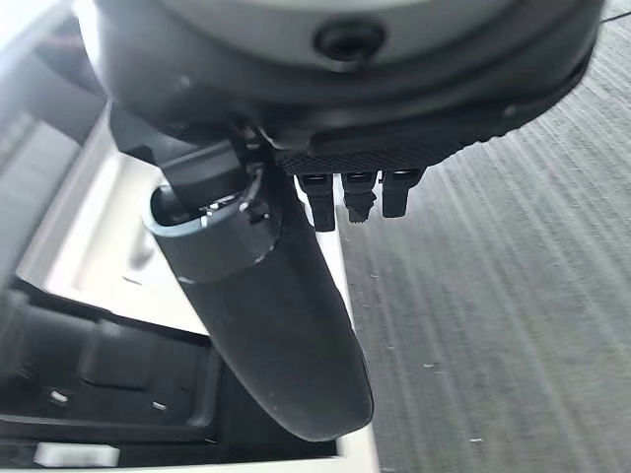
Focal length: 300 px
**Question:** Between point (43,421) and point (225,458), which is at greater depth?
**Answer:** point (225,458)

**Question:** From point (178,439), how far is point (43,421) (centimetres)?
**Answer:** 12.4 centimetres

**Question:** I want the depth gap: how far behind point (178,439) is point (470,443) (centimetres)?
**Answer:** 15.5 centimetres

